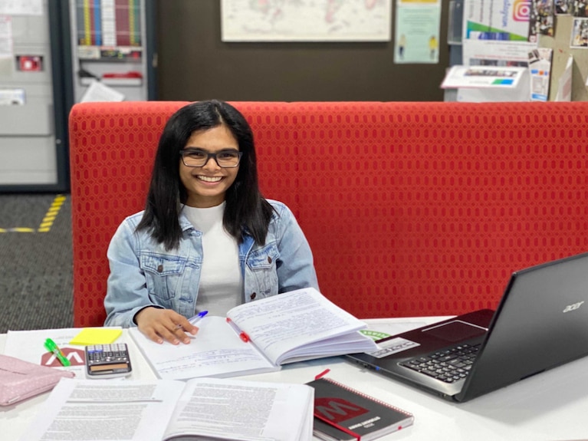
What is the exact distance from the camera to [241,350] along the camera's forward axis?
1.51m

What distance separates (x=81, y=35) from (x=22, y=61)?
469mm

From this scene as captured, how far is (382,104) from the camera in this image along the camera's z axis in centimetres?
235

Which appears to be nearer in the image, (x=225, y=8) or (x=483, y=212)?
(x=483, y=212)

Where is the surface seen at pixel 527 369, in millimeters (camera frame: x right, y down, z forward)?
(414, 264, 1394)

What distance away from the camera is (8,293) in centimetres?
379

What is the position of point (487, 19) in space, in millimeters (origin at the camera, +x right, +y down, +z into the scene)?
(880, -912, 3559)

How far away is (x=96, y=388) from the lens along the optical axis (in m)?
1.31

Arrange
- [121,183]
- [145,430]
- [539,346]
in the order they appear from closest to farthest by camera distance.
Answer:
[145,430] → [539,346] → [121,183]

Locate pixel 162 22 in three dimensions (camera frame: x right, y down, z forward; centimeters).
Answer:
(-95, -142, 563)

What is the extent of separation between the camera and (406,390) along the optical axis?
139cm

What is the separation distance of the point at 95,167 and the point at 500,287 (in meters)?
1.25

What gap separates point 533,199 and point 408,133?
17.0 inches

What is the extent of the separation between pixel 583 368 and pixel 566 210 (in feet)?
3.16

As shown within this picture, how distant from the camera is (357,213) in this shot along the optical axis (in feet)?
7.57

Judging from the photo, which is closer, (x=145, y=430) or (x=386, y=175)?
(x=145, y=430)

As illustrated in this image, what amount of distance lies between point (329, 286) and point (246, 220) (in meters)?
0.45

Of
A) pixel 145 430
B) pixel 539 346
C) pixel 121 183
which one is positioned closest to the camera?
pixel 145 430

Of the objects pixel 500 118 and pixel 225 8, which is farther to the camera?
pixel 225 8

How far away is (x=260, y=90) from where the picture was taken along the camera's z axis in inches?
230

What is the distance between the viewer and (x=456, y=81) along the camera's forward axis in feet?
11.1

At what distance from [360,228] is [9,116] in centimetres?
402

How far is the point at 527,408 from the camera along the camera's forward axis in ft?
4.33
